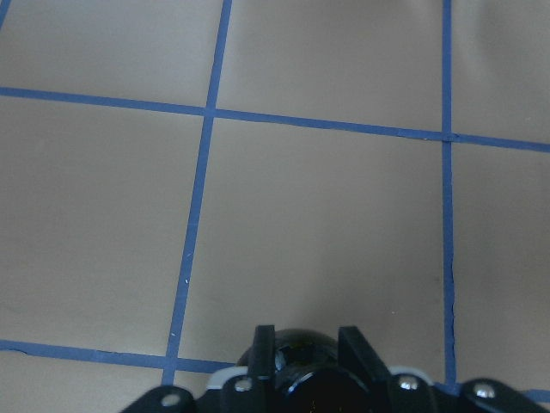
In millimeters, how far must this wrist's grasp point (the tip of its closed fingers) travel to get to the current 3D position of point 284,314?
199

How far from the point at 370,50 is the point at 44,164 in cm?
35.7

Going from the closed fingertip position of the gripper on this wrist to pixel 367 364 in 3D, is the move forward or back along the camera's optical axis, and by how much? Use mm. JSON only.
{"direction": "back", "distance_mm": 39}

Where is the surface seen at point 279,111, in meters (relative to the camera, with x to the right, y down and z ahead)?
(0.001, -0.097, 0.411)

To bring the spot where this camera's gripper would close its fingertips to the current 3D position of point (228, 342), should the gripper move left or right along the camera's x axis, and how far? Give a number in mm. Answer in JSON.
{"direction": "left", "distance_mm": 56}

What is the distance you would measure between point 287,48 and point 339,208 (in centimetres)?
18.6

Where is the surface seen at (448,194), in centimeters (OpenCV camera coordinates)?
(16.8, -1.2, 39.3)

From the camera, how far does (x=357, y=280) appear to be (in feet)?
1.202

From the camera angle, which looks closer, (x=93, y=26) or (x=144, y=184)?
(x=144, y=184)

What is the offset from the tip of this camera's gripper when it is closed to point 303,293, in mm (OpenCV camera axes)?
(11, 22, 201)

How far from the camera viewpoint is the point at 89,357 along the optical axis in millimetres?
339

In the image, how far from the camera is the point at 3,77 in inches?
16.08

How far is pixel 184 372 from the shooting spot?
33.9cm

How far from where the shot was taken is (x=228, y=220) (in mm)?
377

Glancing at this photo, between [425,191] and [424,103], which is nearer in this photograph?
[425,191]

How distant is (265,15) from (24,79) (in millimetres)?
264

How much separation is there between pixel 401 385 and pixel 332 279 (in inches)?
10.11

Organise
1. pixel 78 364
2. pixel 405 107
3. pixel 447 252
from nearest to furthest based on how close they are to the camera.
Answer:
pixel 78 364 < pixel 447 252 < pixel 405 107

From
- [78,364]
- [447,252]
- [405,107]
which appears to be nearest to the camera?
[78,364]

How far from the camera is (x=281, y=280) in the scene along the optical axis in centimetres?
36.4

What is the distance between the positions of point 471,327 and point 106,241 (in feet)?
1.124

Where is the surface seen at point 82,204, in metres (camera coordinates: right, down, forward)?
(-0.186, -0.001, 0.376)

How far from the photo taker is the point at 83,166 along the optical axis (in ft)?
1.266

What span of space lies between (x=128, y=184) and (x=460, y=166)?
329mm

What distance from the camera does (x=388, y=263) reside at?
0.372m

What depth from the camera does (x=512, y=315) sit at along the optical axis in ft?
1.192
